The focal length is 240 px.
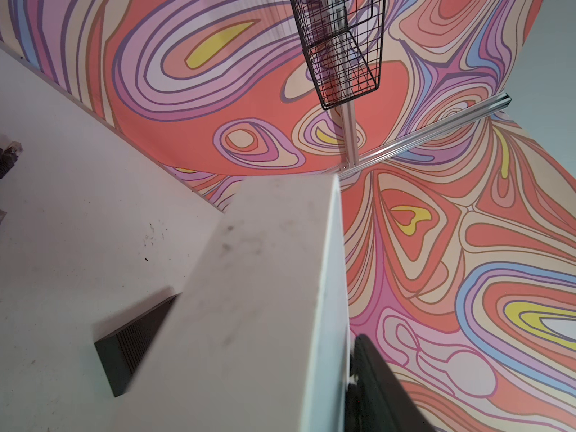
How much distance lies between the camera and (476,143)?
0.694 meters

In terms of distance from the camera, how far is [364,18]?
439 mm

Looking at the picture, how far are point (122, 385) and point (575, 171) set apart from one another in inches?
43.81

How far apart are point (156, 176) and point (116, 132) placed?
101 mm

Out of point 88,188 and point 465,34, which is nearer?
point 88,188

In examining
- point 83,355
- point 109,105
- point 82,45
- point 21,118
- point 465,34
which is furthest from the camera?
point 465,34

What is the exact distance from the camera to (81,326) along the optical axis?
30.5cm

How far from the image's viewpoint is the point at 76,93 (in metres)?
0.433

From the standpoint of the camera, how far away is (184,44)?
42.0cm

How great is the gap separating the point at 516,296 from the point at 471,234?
0.159m

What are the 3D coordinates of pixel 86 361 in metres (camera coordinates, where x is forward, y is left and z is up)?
(0.297, 0.230, -0.156)

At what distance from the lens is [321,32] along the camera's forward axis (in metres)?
0.425

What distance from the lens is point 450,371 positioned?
20.63 inches

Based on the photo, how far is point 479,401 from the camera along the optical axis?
0.491 metres

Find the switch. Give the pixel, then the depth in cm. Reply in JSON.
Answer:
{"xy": [267, 280], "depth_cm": 5.0}

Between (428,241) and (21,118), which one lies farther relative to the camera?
(428,241)

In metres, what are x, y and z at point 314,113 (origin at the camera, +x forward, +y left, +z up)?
(0.610, -0.071, 0.246)

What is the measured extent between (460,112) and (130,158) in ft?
2.978
